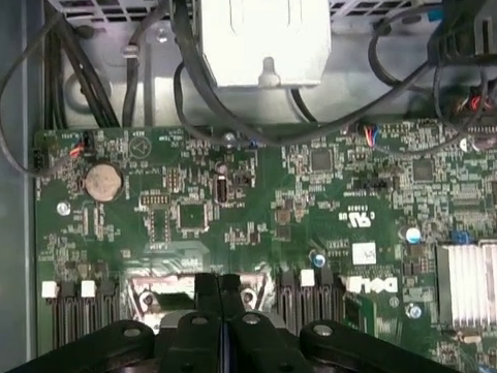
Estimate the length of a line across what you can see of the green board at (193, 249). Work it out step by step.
Actual size ~ 22.7 cm
Edge pixels: (37, 247), (445, 253)
Apparent size = sqrt((445 - 37)**2 + (253 - 247)**2) = 408 px
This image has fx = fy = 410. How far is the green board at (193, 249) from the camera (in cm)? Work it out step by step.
Distance from the camera = focal length * actual size / apparent size = 410 * 22.7 / 408 = 22.8 cm
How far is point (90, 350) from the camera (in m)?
0.10
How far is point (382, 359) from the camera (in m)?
0.09
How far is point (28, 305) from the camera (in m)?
0.22
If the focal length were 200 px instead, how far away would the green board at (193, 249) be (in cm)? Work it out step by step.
Distance from the camera = focal length * actual size / apparent size = 200 * 22.7 / 408 = 11.1 cm
